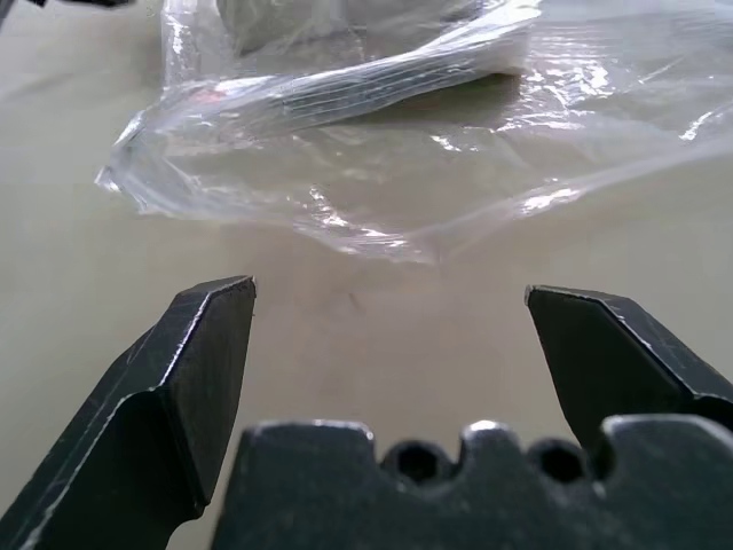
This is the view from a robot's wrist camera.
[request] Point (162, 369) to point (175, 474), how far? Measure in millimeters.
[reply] Straight line: 16 mm.
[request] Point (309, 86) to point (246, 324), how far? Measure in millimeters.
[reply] Straight line: 118 mm.
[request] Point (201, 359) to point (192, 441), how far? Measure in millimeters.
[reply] Straight line: 12 mm.
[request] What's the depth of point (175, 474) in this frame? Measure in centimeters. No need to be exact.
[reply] About 6 cm.
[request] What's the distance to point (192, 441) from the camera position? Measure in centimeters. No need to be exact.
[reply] Close to 6 cm.
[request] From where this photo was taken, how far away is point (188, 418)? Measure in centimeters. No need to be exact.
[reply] Approximately 6 cm.
